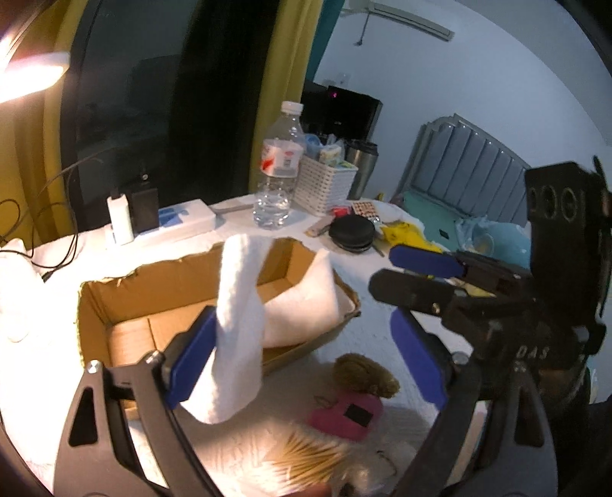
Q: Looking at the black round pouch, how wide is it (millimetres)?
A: 83
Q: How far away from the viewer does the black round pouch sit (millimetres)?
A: 409
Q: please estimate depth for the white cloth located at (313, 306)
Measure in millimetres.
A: 222
